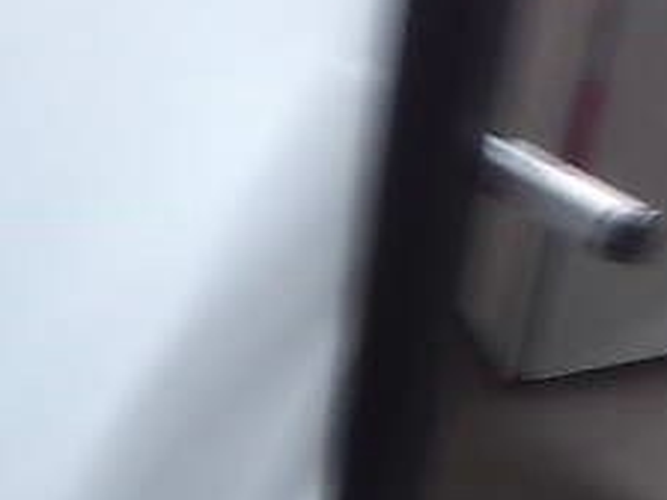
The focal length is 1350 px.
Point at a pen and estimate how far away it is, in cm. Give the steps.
Pixel: (570, 194)
Edges: (481, 159), (657, 247)
Size in pixels = sqrt((657 - 481)^2 + (247 - 159)^2) = 197 px
Real size ≈ 5.4 cm
Distance = focal length * real size / size in pixels = 1350 * 5.4 / 197 = 37.0 cm
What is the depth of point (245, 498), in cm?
41.3
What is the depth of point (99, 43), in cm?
26.6
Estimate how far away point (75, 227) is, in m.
0.290
